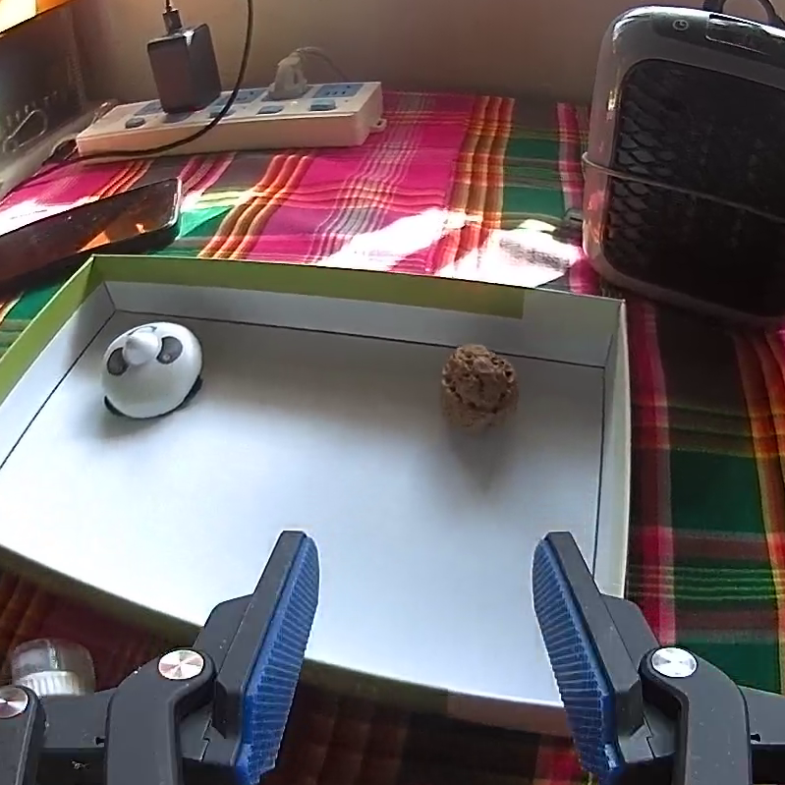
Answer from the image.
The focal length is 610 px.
Estimate the camera-relative 3D coordinates of the small heater. Units: centimetres. Axes: x right, y down, z forward.
Answer: (11.5, -10.0, 19.0)
x, y, z in centimetres of the walnut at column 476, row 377 relative to the camera (x right, y down, z forward)?
Answer: (1.8, -0.6, 19.7)
